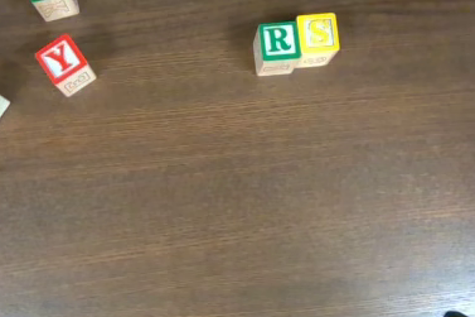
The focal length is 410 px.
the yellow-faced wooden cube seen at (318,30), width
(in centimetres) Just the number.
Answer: 3.0
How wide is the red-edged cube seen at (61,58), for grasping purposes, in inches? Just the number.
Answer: 1.2
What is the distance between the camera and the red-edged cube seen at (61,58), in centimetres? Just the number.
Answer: 30.7
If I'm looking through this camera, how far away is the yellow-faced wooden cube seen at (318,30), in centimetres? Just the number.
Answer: 31.3
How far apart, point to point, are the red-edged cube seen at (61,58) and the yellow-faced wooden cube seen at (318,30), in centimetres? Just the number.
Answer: 19.7
